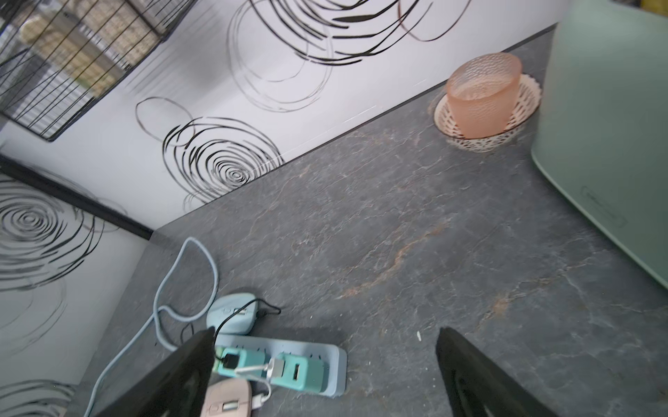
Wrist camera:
(1) Which way should the gripper move sideways to line up with the light blue wireless mouse near 240,325, left or right?
Solution: left
(2) Would the green charger near 302,375 require a move to the left to line up with the stationary gripper?
Solution: no
(3) Would the fingertips go beyond being level with the green charger near 302,375 if the gripper moved 50 mm the way it points?
Solution: no
(4) would the gripper's fingertips end up short of the light blue wireless mouse near 240,325 after going 85 mm forward?
Solution: yes
(5) down or up in the image to keep the gripper away from the green charger near 302,375?
Solution: up
